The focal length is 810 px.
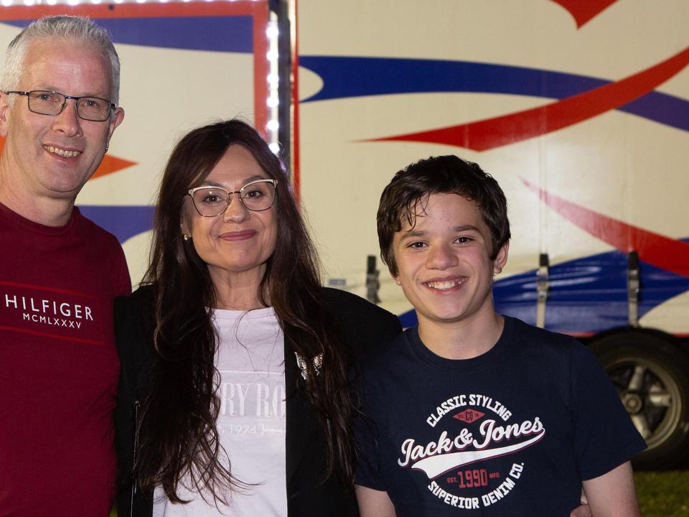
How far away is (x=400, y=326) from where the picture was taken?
2.58 meters

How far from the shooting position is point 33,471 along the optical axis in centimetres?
206

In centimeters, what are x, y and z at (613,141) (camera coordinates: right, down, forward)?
(182, -79, 556)

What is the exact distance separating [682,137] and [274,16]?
113 inches

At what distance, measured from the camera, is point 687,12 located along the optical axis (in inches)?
218

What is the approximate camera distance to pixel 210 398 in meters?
2.20

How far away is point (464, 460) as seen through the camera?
2050 mm

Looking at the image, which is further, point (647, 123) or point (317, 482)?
point (647, 123)

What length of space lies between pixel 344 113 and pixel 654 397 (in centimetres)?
299

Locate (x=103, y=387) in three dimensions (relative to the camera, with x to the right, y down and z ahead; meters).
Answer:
(-0.68, 0.36, 2.25)

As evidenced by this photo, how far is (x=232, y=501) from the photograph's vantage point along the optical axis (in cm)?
213

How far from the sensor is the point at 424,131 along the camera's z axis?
5556mm

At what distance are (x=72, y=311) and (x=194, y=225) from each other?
43 centimetres

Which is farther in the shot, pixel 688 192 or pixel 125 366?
pixel 688 192

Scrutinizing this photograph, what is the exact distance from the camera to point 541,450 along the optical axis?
204cm

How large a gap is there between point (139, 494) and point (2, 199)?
91 cm

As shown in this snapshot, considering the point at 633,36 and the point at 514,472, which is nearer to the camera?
the point at 514,472

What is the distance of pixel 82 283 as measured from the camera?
230 centimetres

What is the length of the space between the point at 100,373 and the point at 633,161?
434cm

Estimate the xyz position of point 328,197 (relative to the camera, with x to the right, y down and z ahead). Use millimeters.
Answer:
(-111, -419, 5508)

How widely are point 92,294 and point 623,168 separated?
13.9 ft
